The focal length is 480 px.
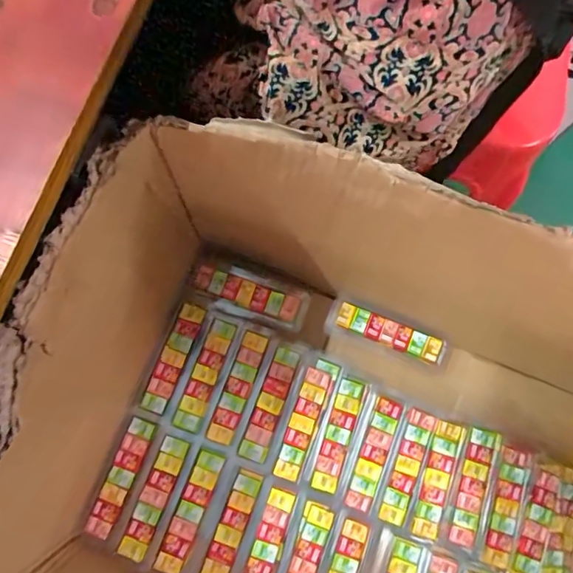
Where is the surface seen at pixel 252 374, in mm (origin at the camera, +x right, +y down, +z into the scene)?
(-37, 95, 523)

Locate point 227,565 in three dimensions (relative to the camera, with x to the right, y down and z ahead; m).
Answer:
(-0.061, 0.284, 0.490)

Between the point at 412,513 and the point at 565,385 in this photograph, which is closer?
the point at 412,513

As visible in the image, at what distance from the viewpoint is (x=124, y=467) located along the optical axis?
49.7cm

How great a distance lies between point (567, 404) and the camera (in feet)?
1.843

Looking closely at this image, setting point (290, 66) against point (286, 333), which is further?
point (286, 333)

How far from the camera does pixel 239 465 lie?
51.1cm

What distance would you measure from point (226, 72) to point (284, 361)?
300 mm

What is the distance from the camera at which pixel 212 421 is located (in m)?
0.511

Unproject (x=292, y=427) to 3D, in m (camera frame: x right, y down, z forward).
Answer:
(0.007, 0.153, 0.520)

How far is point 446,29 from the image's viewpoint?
30.2 centimetres

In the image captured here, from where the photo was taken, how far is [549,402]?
1.843ft

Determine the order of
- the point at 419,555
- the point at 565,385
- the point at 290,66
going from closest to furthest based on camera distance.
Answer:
the point at 290,66, the point at 419,555, the point at 565,385

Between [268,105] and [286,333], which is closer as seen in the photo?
[268,105]

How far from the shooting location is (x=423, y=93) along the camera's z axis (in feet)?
1.096

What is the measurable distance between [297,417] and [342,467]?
7.2cm

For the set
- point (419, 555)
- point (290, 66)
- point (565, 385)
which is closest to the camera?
point (290, 66)

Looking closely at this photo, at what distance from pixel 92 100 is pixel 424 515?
1.609 feet

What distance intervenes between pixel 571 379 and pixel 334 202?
37.9 cm

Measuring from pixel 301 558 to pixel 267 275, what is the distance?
0.299m

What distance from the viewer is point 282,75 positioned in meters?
0.338

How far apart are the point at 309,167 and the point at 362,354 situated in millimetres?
317

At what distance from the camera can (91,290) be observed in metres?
0.321
